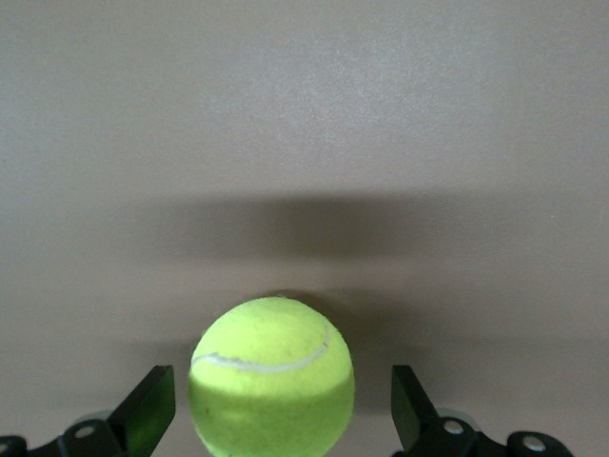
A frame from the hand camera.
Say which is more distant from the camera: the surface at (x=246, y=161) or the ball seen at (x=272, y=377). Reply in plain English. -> Between the surface at (x=246, y=161) and the ball seen at (x=272, y=377), the object deeper in the scene is the surface at (x=246, y=161).
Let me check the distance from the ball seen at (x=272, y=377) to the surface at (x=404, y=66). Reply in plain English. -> The surface at (x=404, y=66) lies at a distance from the ball seen at (x=272, y=377) of about 123 millimeters.
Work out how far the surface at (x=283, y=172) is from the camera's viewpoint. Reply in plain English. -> From where the picture was taken, the surface at (x=283, y=172) is about 150 millimeters away.
